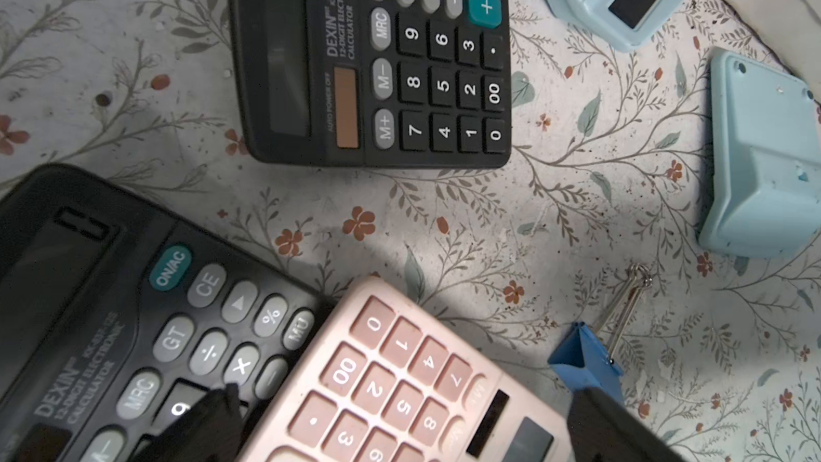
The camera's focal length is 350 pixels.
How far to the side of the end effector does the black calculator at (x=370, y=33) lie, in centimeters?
Left by 1.3 cm
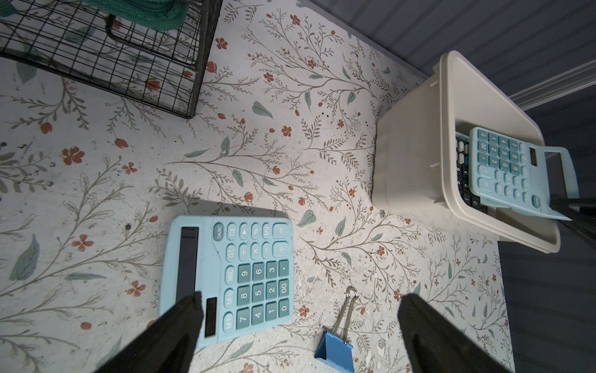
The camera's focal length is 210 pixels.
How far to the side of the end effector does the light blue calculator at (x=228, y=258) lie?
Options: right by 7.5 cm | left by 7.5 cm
left by 7.5 cm
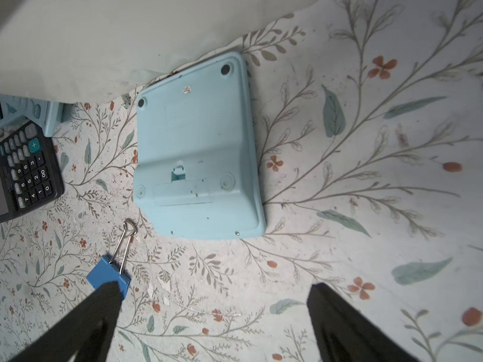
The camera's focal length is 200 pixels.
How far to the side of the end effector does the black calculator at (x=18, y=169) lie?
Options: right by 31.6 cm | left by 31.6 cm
left by 31.6 cm
